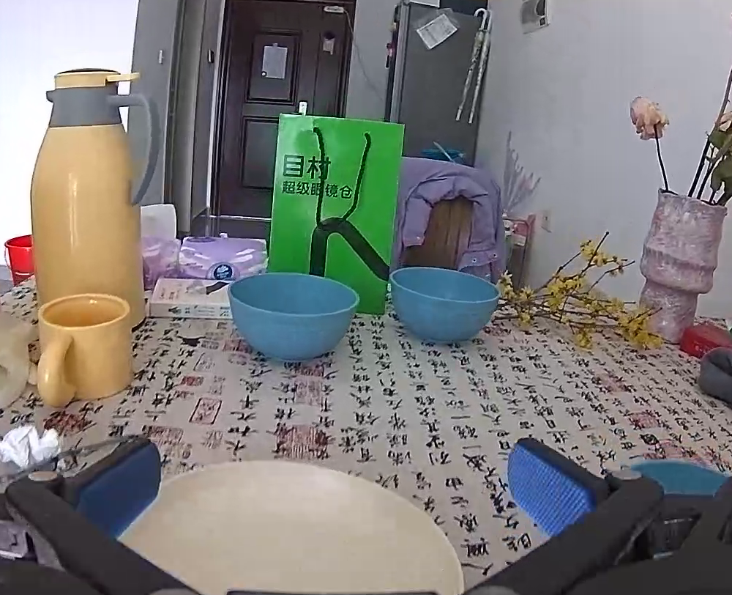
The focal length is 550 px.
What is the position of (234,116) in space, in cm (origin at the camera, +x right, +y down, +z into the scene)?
(-119.7, -168.0, 477.1)

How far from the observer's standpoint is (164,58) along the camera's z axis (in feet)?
10.130

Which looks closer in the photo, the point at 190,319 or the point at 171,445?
the point at 171,445

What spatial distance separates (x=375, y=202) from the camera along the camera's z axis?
748 millimetres

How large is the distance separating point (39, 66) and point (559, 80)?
2658 millimetres

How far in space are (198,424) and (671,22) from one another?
1637mm

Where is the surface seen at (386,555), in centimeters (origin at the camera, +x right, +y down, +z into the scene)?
(1.5, 17.0, 33.4)

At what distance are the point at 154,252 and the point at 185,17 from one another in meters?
3.817

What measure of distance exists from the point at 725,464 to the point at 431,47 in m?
3.095

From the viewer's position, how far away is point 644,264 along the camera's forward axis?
32.79 inches

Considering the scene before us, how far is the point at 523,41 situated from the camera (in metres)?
2.506

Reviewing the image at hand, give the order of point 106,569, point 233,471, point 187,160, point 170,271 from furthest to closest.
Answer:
point 187,160, point 170,271, point 233,471, point 106,569

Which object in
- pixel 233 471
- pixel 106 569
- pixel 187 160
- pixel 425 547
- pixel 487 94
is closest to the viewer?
pixel 106 569

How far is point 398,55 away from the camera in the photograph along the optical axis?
309.5 centimetres

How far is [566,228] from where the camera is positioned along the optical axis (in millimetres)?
2022

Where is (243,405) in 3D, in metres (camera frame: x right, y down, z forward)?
(-0.117, 0.103, 0.510)

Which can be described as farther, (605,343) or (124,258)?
(605,343)

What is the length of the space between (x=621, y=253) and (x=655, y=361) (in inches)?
39.83

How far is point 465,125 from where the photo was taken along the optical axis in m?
3.235

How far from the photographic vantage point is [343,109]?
4855mm

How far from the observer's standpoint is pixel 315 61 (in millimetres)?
4687

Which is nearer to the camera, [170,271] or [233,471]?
[233,471]

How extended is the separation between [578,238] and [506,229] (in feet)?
1.256
